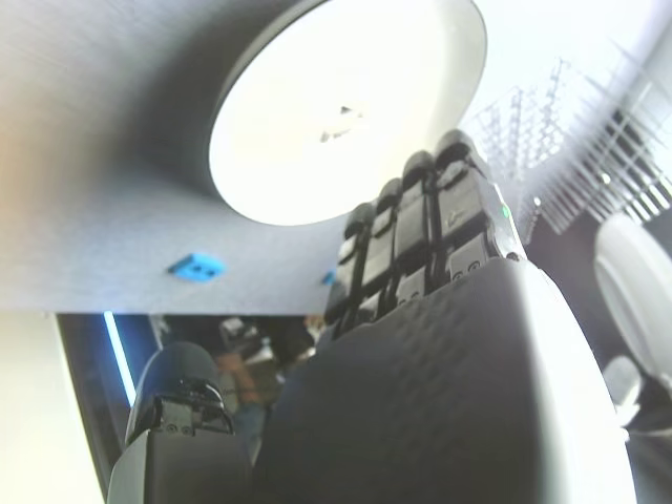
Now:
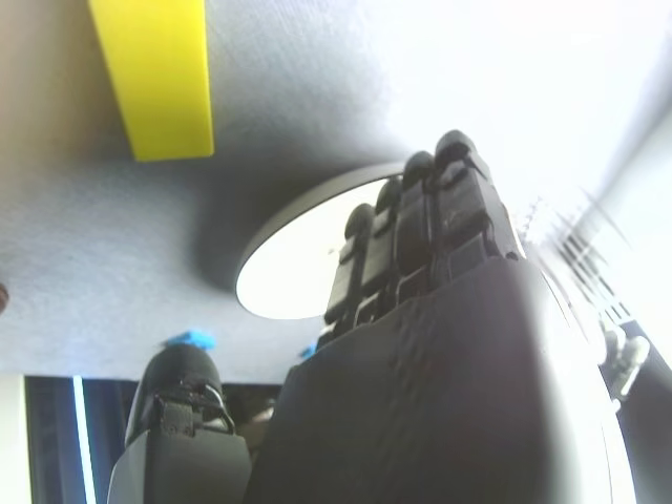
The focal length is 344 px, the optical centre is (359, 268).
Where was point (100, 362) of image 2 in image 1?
[107, 286]
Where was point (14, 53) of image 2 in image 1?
out of view
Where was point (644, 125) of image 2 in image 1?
out of view
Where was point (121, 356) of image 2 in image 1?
[128, 279]
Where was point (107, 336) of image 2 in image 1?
[104, 255]
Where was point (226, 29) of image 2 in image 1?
out of view
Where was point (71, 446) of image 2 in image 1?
[112, 376]
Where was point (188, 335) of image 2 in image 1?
[192, 254]
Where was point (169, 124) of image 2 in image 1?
out of view
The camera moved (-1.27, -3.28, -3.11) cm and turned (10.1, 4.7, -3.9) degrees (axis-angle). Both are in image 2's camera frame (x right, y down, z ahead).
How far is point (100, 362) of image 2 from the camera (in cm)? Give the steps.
In image 1: (107, 286)
Lens distortion: small
With the camera's turn undone = (107, 286) rotated by (-10.1, -4.7, 3.9) degrees = (52, 331)
Disparity in x = 52 − 100 = -48 px
Pixels from centre = 52 − 359 = -307 px
Depth = (focal length × move right − pixels from centre × move ahead) / disparity = (344 × (-1.27) − (-307) × (-3.11)) / (-48) = (-436.88 − 954.77) / (-48) = -1391.65 / (-48) = 29.0 cm
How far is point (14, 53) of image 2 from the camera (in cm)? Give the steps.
In image 1: out of view, so can't triangulate
Depth ≈ 9.8 cm
